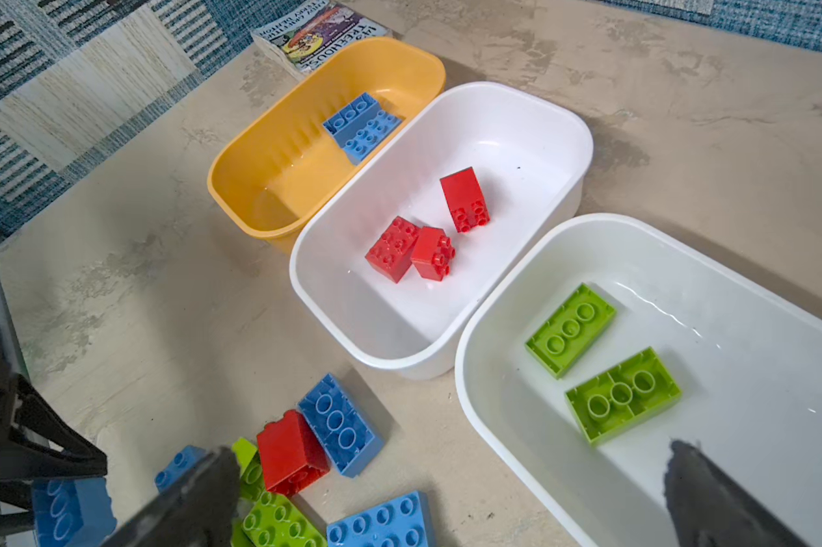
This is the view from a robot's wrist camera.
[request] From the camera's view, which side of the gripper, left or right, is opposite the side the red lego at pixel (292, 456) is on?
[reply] Right.
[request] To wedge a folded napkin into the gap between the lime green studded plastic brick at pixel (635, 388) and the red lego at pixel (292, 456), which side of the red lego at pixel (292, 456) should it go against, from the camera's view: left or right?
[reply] Right.
